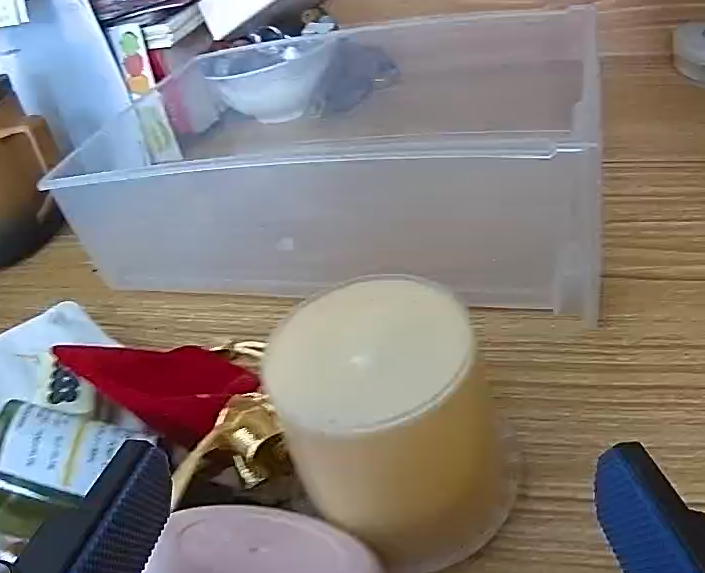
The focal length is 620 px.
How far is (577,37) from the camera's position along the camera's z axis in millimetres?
294

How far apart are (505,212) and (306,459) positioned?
0.361 feet

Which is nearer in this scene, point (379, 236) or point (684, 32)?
point (379, 236)

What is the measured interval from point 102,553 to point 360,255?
0.178 meters

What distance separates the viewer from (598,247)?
0.200m

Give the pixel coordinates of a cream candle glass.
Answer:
[380, 407]

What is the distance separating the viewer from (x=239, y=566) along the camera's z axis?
0.129m

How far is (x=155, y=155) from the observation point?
35.8 centimetres

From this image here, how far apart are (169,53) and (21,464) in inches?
13.32

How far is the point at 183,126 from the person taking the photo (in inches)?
14.99

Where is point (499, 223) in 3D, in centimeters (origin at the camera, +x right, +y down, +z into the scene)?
(5.1, -2.2, 21.0)

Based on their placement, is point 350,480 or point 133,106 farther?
point 133,106

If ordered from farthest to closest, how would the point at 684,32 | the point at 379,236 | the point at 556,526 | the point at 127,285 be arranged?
the point at 684,32
the point at 127,285
the point at 379,236
the point at 556,526

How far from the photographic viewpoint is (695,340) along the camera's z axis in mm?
202

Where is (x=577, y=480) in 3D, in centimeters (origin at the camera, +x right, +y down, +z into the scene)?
(6.9, 6.0, 17.5)

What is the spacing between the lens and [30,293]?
34.8 cm

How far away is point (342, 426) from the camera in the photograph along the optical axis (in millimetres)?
134

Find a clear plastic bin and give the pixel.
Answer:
[350, 187]

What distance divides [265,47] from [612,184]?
0.729 feet
